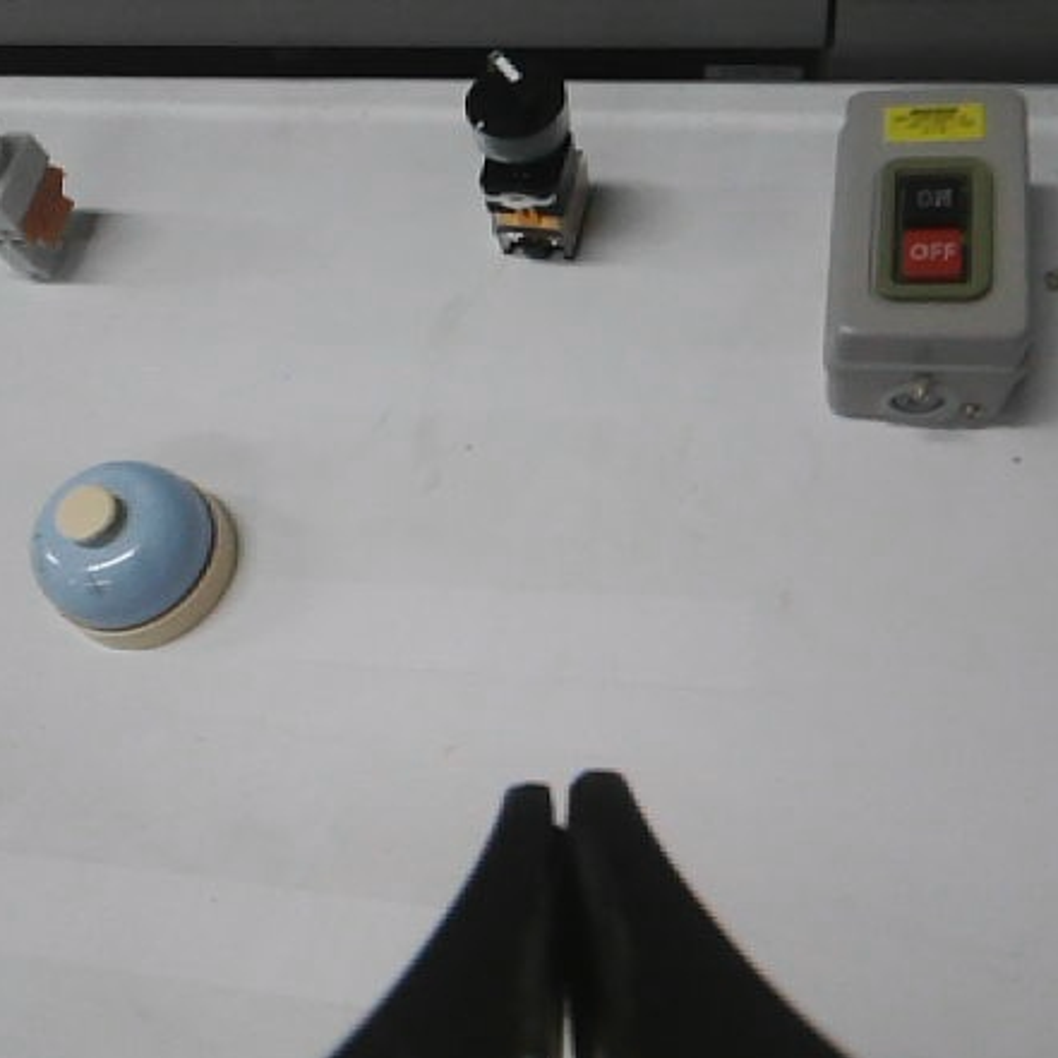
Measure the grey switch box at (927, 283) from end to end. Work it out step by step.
Real span ≈ 10.8 cm
Edge pixels: (927, 92), (927, 423)
Apparent span = 423 − 92 = 331 px
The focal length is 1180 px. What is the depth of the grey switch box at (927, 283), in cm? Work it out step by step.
Depth = focal length × real span / apparent span = 1180 × 10.8 / 331 = 38.5 cm
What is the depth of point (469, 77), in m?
0.50
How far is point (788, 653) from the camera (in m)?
0.37
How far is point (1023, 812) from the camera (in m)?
0.34
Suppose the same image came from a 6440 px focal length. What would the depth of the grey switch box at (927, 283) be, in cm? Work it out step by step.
Depth = focal length × real span / apparent span = 6440 × 10.8 / 331 = 210.1 cm
